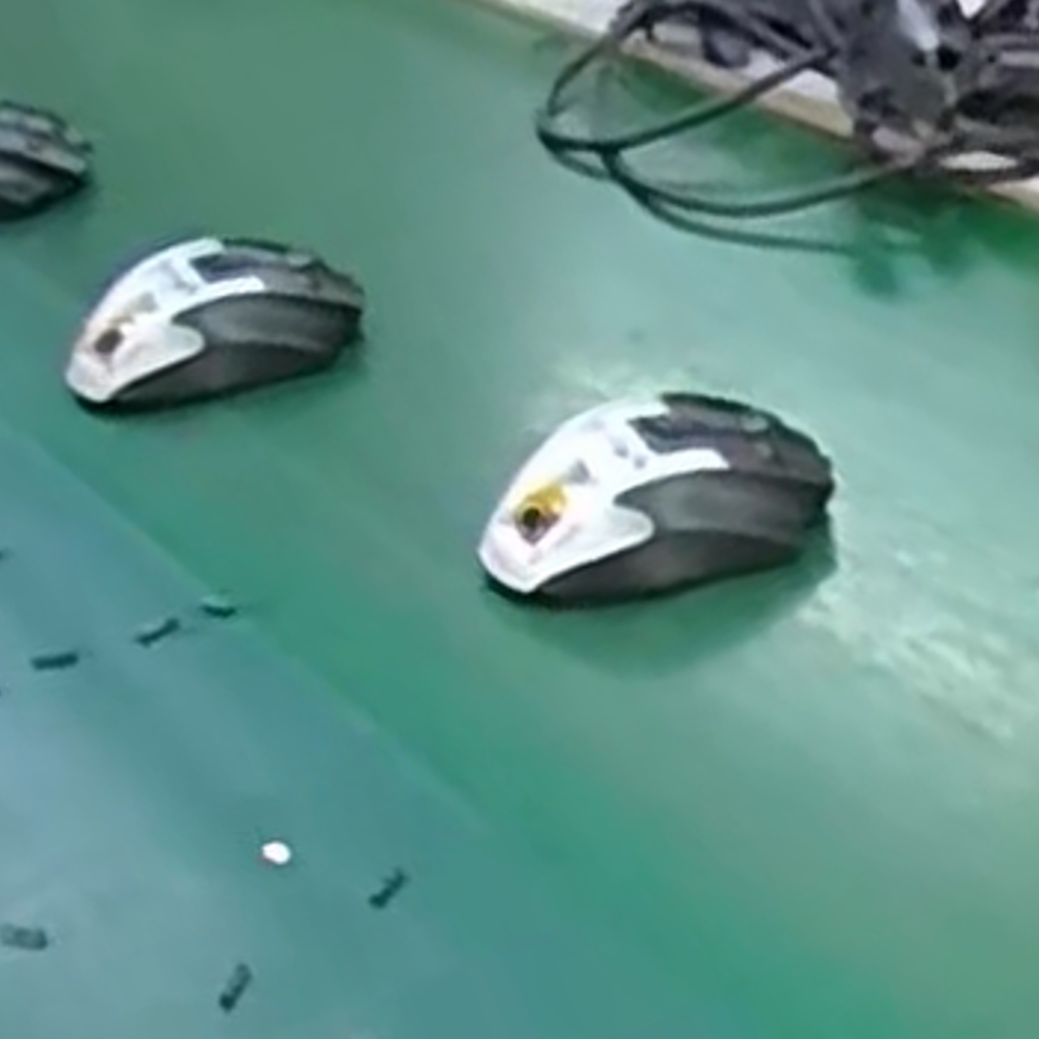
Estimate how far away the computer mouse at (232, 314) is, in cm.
86.0
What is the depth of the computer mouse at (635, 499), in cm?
71.6
